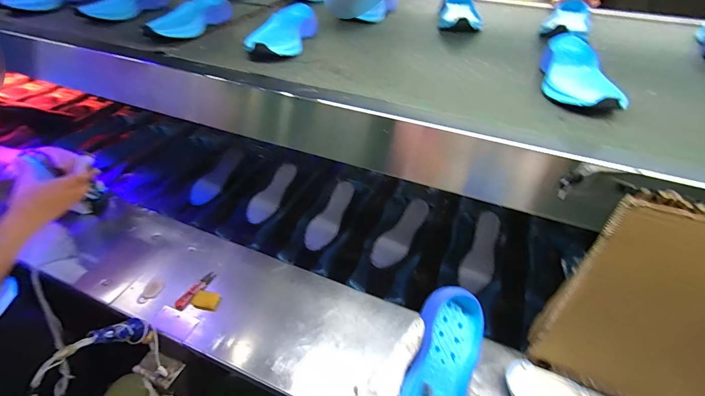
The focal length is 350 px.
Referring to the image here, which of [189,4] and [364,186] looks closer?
[189,4]

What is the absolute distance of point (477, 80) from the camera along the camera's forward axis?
57.8cm

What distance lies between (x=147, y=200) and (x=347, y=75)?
0.793 meters

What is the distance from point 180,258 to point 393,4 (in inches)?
31.94

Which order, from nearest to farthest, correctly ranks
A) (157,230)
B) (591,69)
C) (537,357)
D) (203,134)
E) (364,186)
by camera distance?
1. (591,69)
2. (537,357)
3. (157,230)
4. (364,186)
5. (203,134)

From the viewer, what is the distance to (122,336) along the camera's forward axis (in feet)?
1.924

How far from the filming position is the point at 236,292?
742 millimetres

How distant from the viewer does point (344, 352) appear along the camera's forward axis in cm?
66.1

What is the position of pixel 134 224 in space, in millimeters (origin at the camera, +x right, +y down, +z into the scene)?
(-552, 67, 883)

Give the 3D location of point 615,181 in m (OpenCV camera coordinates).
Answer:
(0.297, -0.019, 0.393)

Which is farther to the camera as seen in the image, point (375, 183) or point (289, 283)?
point (375, 183)

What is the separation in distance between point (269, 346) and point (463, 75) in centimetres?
60.7

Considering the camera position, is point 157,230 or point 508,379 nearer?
point 508,379

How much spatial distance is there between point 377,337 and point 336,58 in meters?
0.533

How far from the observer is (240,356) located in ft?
2.141

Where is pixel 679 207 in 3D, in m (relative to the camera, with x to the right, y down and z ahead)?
(0.359, 0.011, 0.381)

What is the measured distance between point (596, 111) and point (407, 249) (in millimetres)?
497

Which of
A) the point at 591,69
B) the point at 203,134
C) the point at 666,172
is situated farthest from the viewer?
the point at 203,134

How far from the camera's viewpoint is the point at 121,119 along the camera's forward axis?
1336 mm

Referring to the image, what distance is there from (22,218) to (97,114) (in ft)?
2.971

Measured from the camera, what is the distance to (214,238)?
0.861 meters

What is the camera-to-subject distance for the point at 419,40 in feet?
2.347

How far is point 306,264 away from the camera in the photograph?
2.894 feet
